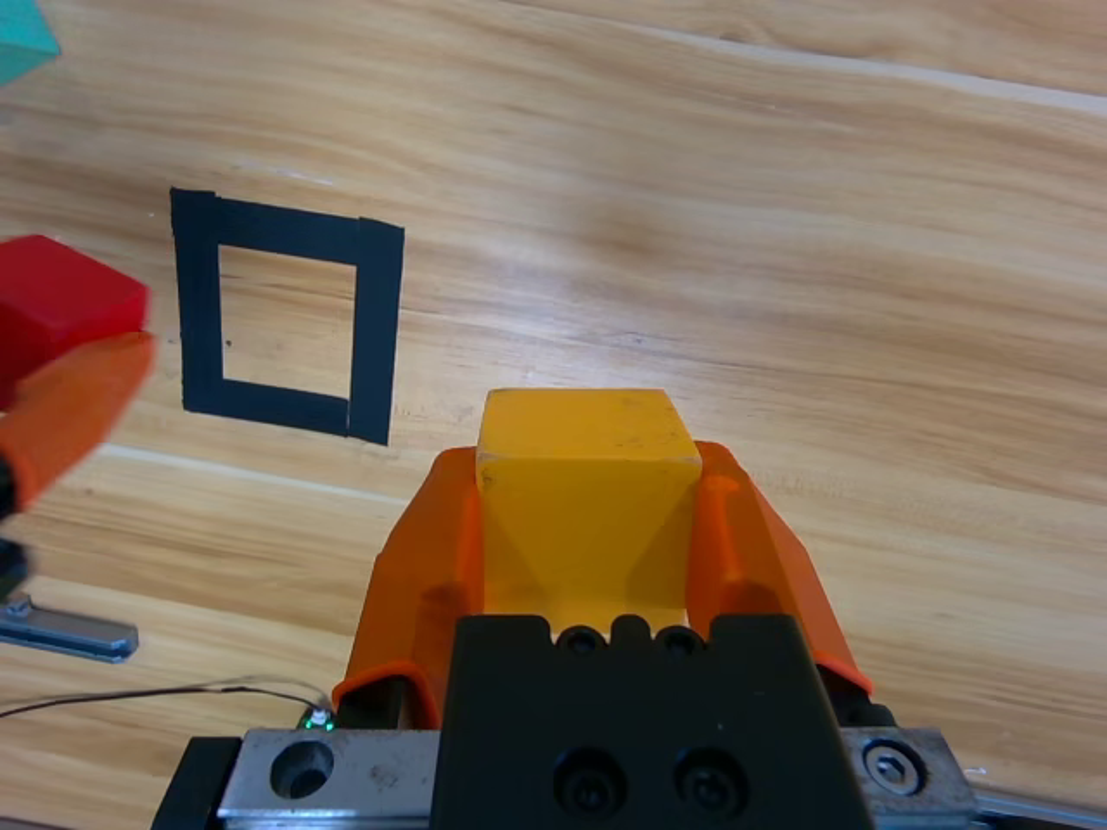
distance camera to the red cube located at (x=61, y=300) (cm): 19.5
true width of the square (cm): 10.2
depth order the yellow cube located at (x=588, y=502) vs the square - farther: square
